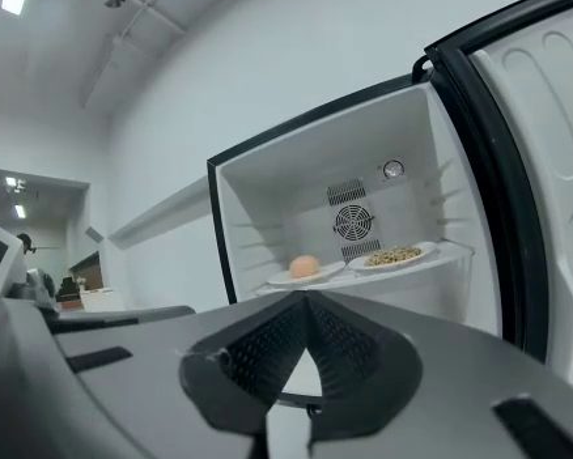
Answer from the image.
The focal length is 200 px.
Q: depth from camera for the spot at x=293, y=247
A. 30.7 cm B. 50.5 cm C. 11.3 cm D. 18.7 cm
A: B
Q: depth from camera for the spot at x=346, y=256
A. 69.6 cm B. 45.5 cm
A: B
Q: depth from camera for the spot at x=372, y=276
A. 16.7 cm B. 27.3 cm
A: B
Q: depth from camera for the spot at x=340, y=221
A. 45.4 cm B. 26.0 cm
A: A
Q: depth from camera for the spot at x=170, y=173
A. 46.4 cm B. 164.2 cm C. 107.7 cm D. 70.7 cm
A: D
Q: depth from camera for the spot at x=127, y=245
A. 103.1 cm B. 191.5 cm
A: A
